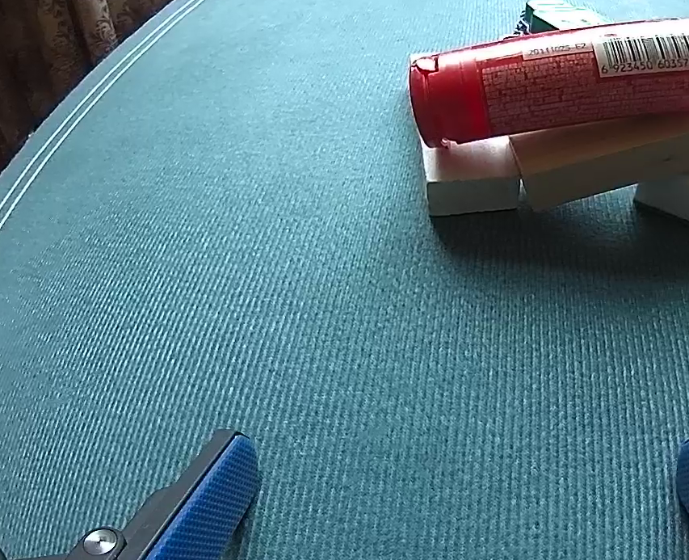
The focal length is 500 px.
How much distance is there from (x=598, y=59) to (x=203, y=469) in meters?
0.142

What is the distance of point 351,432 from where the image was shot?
0.119 meters

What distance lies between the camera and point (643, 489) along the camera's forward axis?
0.306ft

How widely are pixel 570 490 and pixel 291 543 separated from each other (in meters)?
0.066

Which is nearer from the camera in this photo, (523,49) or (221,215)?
(523,49)

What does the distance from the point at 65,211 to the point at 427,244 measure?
172 mm

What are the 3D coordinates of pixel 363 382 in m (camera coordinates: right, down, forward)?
(0.005, 0.026, 0.127)

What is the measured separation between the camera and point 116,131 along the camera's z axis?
247 mm

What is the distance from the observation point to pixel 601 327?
0.122 m

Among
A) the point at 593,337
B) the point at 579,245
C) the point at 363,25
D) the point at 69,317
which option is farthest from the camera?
the point at 363,25

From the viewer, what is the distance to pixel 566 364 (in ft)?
0.387

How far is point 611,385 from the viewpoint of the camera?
11.2cm

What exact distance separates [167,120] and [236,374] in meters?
0.161

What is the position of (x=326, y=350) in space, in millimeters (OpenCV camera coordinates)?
(-5, 19, 135)

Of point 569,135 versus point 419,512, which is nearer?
point 419,512

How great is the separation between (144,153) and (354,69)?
0.111 m

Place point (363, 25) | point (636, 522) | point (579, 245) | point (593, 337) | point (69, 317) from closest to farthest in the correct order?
1. point (636, 522)
2. point (593, 337)
3. point (579, 245)
4. point (69, 317)
5. point (363, 25)

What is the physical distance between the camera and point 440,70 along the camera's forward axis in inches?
5.22

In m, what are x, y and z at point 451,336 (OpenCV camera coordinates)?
(0.028, 0.015, 0.130)

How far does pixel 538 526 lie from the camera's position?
95mm

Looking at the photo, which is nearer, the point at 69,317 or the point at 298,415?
the point at 298,415

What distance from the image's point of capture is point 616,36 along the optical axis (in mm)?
112

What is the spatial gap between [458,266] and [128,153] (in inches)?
6.88
